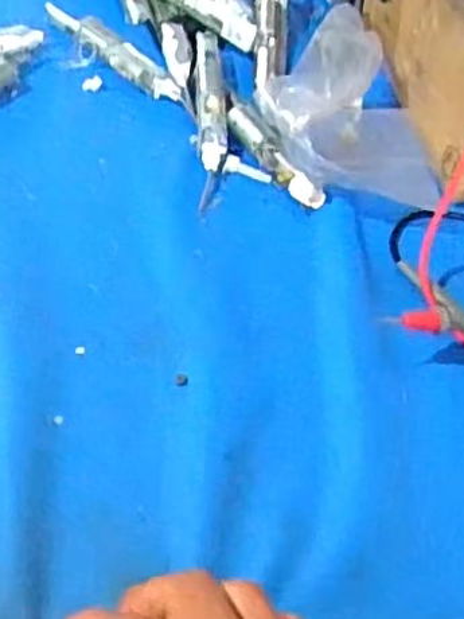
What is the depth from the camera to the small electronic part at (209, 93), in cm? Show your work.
Edges: (207, 31), (213, 172)
Real span parallel to the image plane ≈ 9.2 cm
Span in the image = sqrt((213 - 207)^2 + (172 - 31)^2) = 141 px
Focal length ≈ 850 px
Distance = focal length * real span / span in the image = 850 * 9.2 / 141 = 55.5 cm
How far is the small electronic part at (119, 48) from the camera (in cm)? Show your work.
Edges: (48, 1), (178, 102)
Real span parallel to the image plane ≈ 11.3 cm
Span in the image = sqrt((178 - 48)^2 + (102 - 1)^2) = 165 px
Distance = focal length * real span / span in the image = 850 * 11.3 / 165 = 58.2 cm
